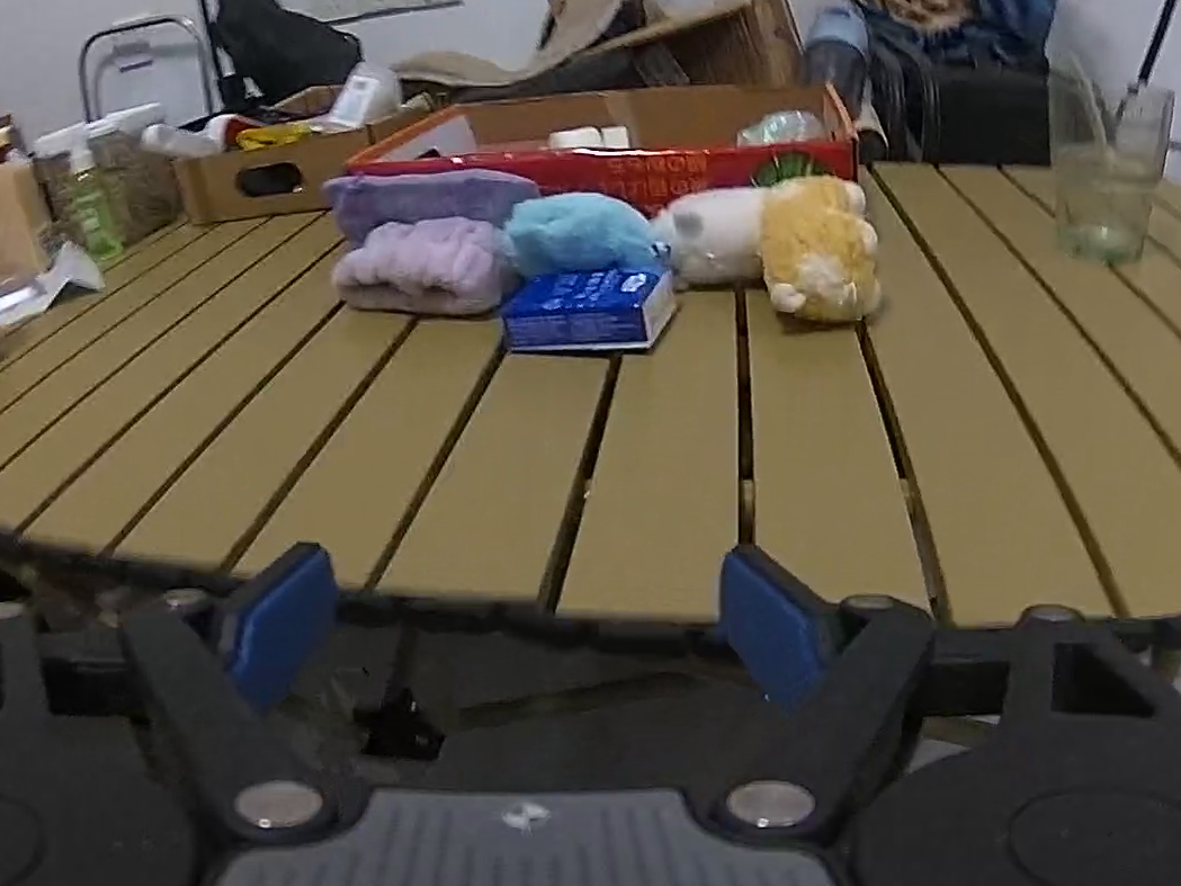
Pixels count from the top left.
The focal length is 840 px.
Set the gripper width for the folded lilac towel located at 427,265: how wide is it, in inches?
2.1
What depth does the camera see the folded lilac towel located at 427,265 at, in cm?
44.1
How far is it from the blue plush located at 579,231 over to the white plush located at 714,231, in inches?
2.9
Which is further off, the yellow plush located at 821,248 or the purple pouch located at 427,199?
purple pouch
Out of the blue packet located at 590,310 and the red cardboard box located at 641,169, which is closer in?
blue packet
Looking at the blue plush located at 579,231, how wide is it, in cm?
4.1
